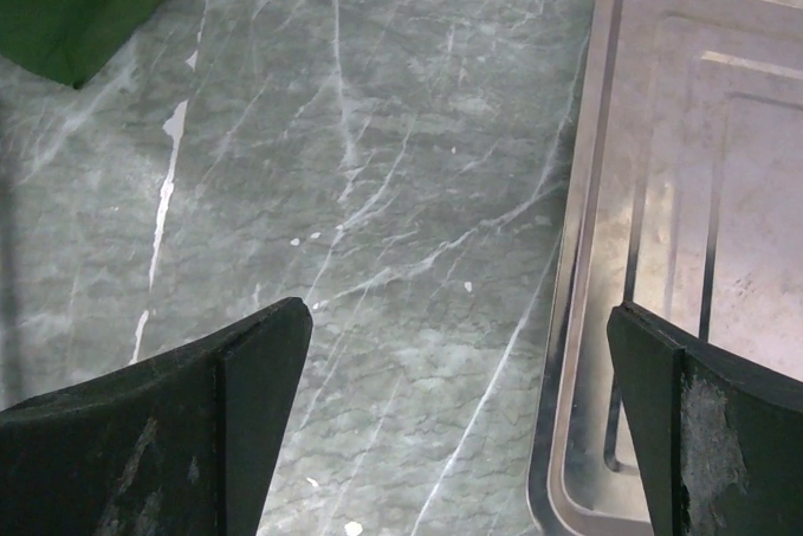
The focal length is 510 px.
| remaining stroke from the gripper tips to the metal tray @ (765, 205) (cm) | 12.7 |
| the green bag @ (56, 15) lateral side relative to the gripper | left |
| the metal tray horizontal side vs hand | right |
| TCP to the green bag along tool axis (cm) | 15.0 |
